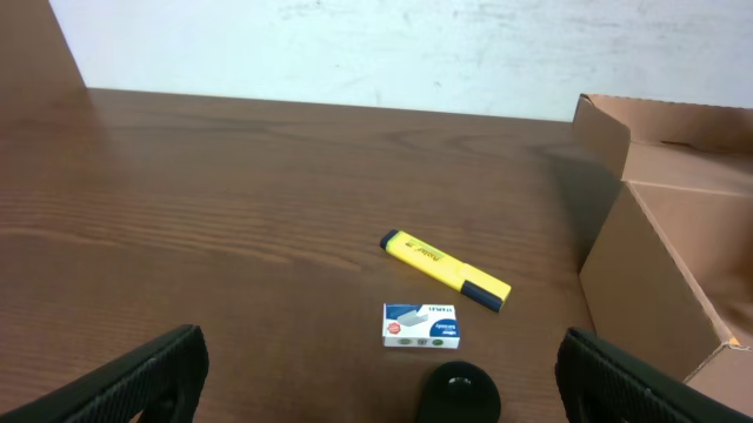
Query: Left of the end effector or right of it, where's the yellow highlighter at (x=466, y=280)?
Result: Pretty sure it's right.
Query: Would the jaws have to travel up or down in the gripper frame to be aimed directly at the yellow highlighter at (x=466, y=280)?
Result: It's down.
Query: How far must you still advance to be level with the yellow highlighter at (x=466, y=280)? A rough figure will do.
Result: Something like 0.18 metres.
